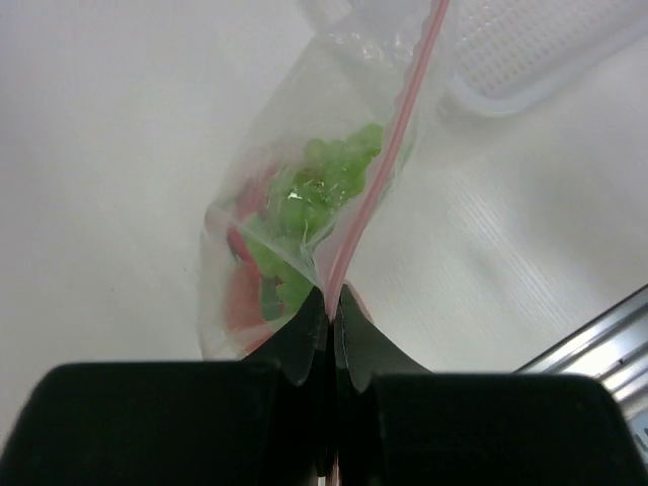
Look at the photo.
Q: camera to the surface at <421, 333> distance pls
A: 39.9 centimeters
Q: What distance is the surface at <232, 223> from the camera at?
A: 42.5 centimeters
Q: Is the surface at <514, 271> nearer to the camera than the surface at <456, 435>, or the other way round?
A: The surface at <456, 435>
Q: How far from the camera would you say the surface at <373, 48> is?
A: 42.8 centimeters
Q: Need depth of the surface at <483, 130> from the camera.
A: 40.8 centimeters
Q: From this vantage point, how far off is the surface at <23, 334>?
A: 44.1 centimeters
Q: The surface at <483, 130> is how far from the surface at <373, 48>?
A: 14.8 centimeters
